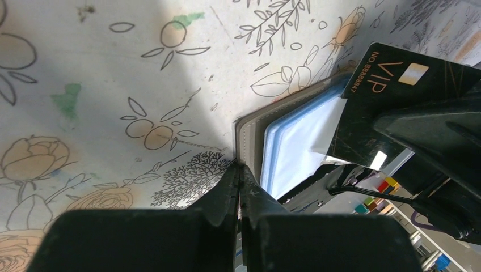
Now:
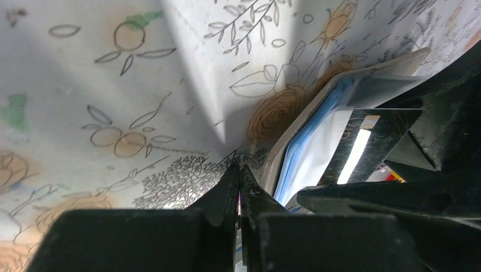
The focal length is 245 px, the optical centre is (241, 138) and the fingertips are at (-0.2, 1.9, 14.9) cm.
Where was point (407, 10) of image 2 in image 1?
[407, 21]
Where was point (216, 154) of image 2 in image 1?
[231, 151]
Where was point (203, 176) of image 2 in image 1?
[217, 173]
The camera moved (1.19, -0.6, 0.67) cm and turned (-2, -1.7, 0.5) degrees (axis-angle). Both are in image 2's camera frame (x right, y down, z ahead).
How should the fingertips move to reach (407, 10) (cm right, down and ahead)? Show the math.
Same point in image 1: (407, 21)
Lens distortion: small
Corrected for the turn = (407, 21) rotated by (2, 1.7, -0.5) degrees = (420, 6)
Parallax in x = 420 − 407 = 13 px
Pixels from centre = 420 − 241 = 179 px
Depth = (focal length × move right − pixels from centre × move ahead) / parallax = (245 × 1.19 − 179 × 0.67) / 13 = (291.55 − 119.93) / 13 = 171.62 / 13 = 13.2 cm
Right of the camera ≈ 9.1 cm
Down from the camera ≈ -7.0 cm
From the fingertips = (right, down, depth) − fingertips = (9.1, -7.0, 13.2) − (-0.2, 1.9, 14.9) = (9.3, -8.9, -1.7) cm
Would closing now pinch that exact spot? no
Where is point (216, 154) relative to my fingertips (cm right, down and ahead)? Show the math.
Same point in image 1: (231, 151)
Lens distortion: small
Corrected for the turn = (231, 151) rotated by (2, 1.7, -0.5) degrees = (238, 142)
Parallax in x = 238 − 216 = 22 px
Pixels from centre = 238 − 241 = -3 px
Depth = (focal length × move right − pixels from centre × move ahead) / parallax = (245 × 1.19 − (-3) × 0.67) / 22 = (291.55 − (-2.01)) / 22 = 293.56 / 22 = 13.3 cm
Right of the camera = (x − centre x) × depth / focal length = (216 − 241) × 13.3 / 245 = -1.4 cm
Down from the camera = (y − centre y) × depth / focal length = (154 − 138) × 13.3 / 245 = 0.9 cm
From the fingertips = (right, down, depth) − fingertips = (-1.4, 0.9, 13.3) − (-0.2, 1.9, 14.9) = (-1.2, -1.0, -1.6) cm
Would closing now pinch that exact spot? no
